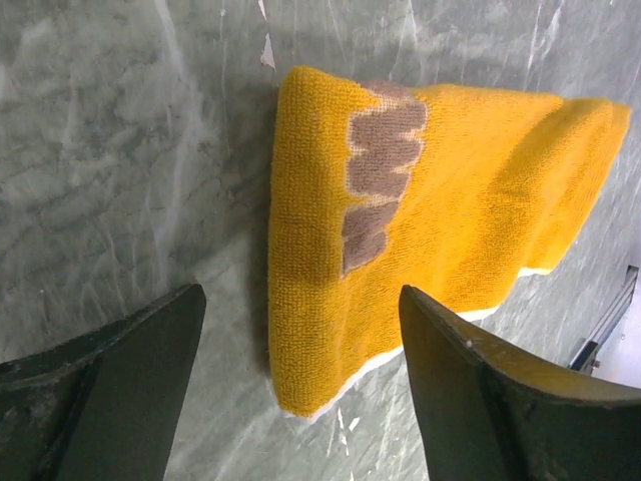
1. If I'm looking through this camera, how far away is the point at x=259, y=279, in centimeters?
17.1 cm
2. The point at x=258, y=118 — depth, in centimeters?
15.1 cm
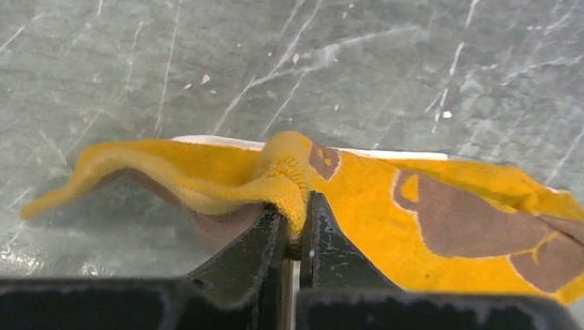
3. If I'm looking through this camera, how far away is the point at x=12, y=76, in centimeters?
28.3 cm
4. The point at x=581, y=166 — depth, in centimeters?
45.4 cm
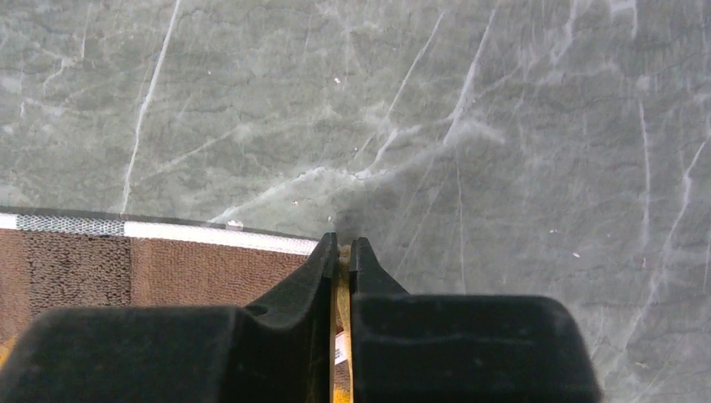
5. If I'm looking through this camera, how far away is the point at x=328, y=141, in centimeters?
14.7 cm
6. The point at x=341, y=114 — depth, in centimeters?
14.4 cm
